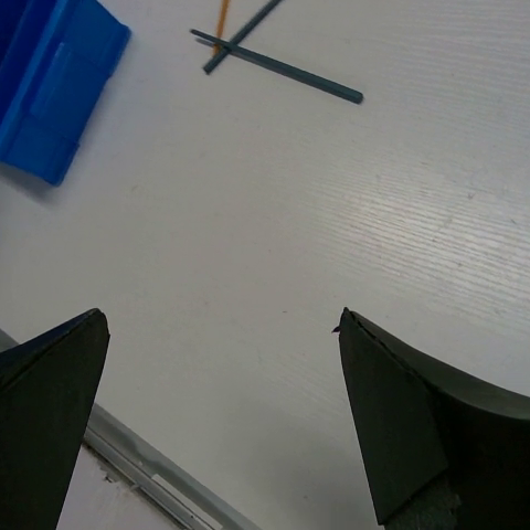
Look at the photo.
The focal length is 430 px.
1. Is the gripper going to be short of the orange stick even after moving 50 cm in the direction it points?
No
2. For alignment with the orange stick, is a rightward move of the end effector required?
No
